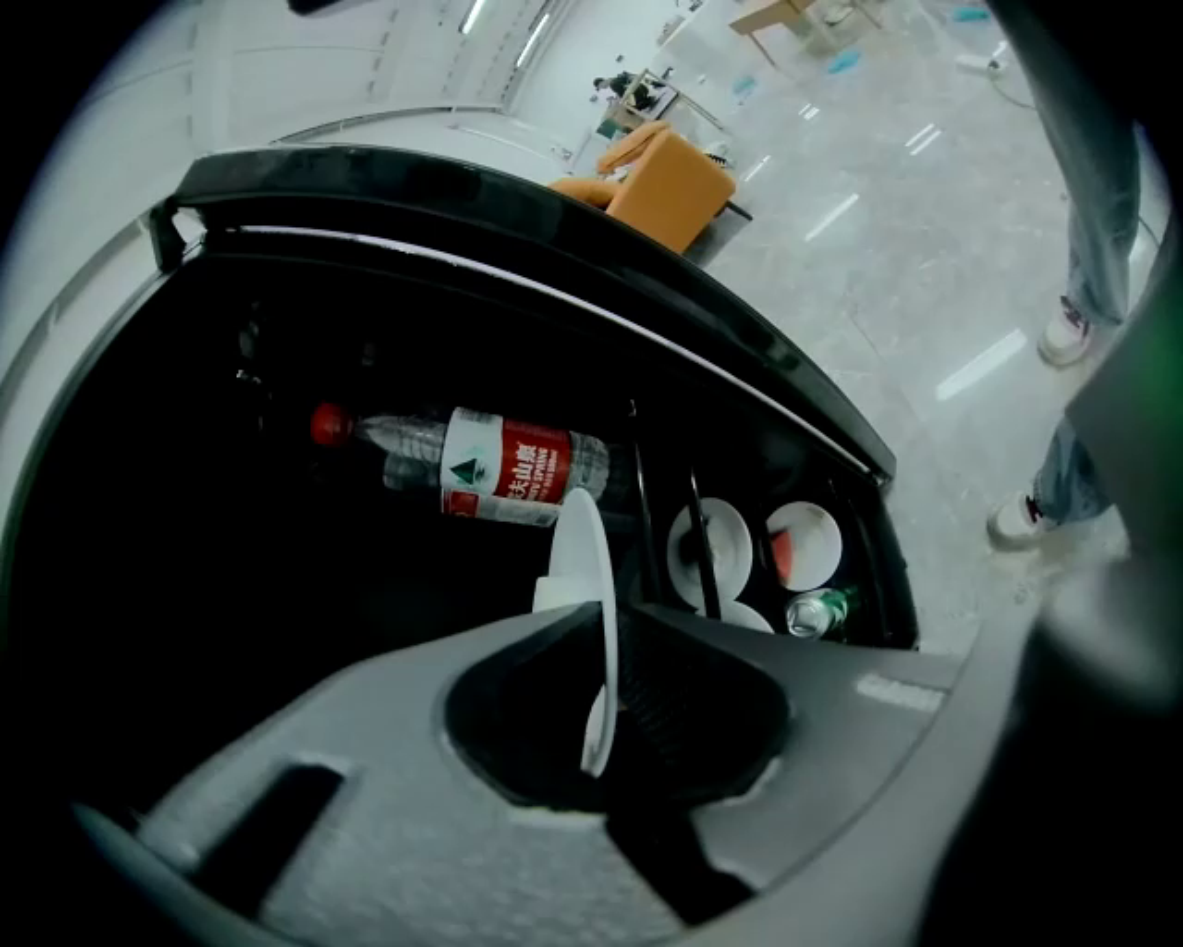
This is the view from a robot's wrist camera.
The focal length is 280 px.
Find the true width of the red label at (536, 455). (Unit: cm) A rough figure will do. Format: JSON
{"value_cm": 5}

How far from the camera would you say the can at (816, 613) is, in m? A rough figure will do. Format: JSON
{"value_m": 0.28}

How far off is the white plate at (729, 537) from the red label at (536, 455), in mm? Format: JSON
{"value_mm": 287}

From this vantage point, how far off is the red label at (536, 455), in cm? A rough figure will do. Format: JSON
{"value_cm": 20}

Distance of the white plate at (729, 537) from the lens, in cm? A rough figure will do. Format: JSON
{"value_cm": 35}

